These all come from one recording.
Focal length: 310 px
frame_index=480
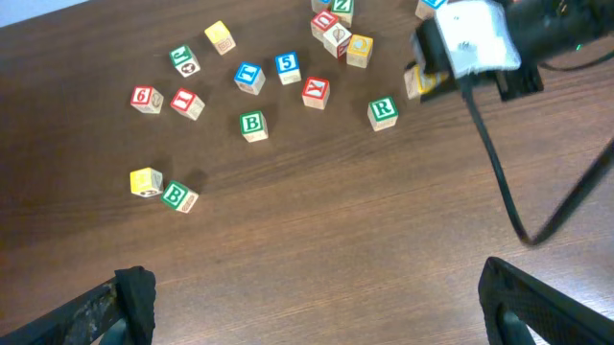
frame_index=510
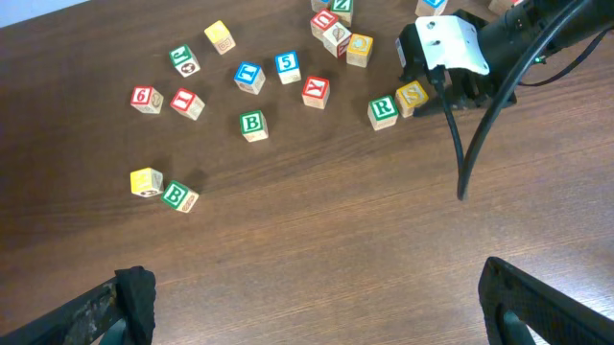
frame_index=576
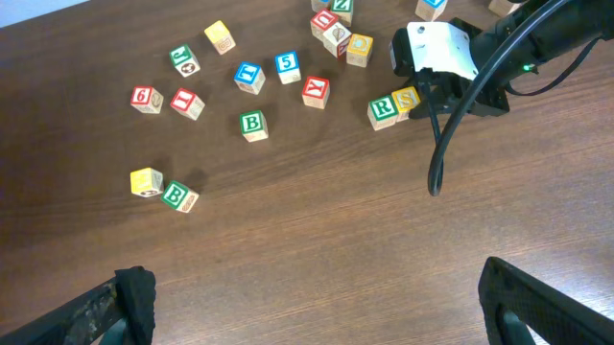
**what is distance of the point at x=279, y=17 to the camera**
0.497 m

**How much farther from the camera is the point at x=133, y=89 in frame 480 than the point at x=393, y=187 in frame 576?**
0.094 m

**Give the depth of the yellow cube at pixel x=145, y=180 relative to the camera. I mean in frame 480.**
0.418 m

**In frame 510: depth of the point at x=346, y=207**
0.404 m

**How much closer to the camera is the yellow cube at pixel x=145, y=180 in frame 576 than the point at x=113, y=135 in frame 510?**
0.063 m

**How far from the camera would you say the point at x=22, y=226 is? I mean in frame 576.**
0.459 m

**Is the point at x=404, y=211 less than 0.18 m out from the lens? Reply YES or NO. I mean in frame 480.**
NO

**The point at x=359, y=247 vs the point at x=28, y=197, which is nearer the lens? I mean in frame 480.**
The point at x=359, y=247

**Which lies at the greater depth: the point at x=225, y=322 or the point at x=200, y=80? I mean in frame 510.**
The point at x=200, y=80

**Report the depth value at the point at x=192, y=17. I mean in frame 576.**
0.521 m

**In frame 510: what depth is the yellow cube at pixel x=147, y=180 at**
0.417 m

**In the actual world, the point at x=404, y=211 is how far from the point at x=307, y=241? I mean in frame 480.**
0.129 m

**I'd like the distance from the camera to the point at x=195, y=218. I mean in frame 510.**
0.427 m

